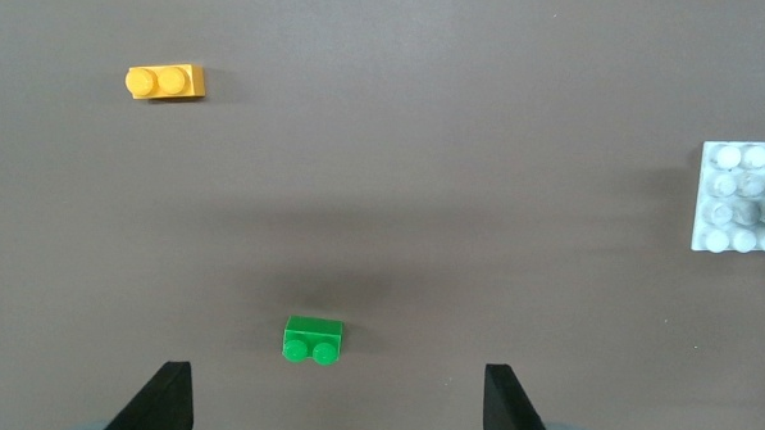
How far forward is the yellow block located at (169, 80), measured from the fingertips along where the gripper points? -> Roughly 33 cm ahead of the tips.
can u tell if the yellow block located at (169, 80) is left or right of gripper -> Left, no doubt.
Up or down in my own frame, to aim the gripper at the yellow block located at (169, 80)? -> Go up.
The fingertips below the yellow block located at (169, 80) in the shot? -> Yes.
